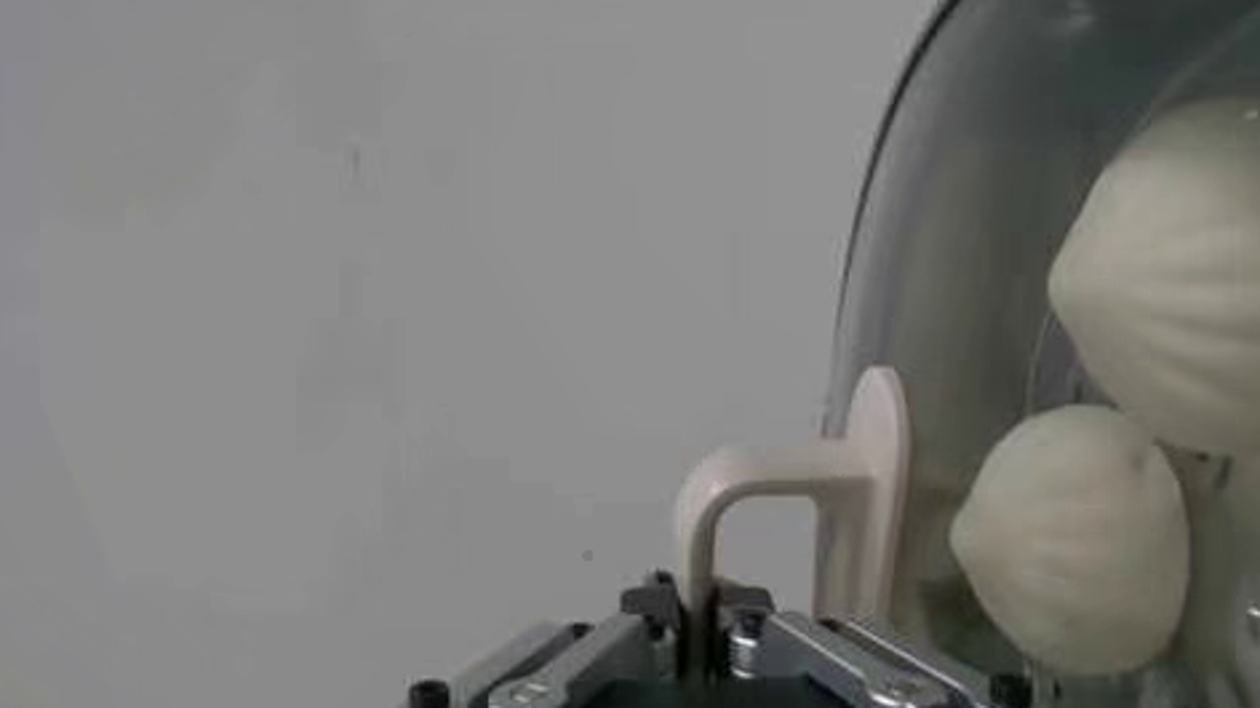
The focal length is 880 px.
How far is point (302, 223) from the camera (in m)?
0.499
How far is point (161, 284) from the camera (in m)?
0.505
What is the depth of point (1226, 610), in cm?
22.1
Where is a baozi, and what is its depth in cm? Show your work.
Position in the image: (1069, 527)
Edges: (1069, 407), (1069, 671)
Size in the image = 671 − 407 = 264 px
Physical size ≈ 7.4 cm
Distance from the camera = focal length × physical size / size in the image = 880 × 7.4 / 264 = 24.7 cm
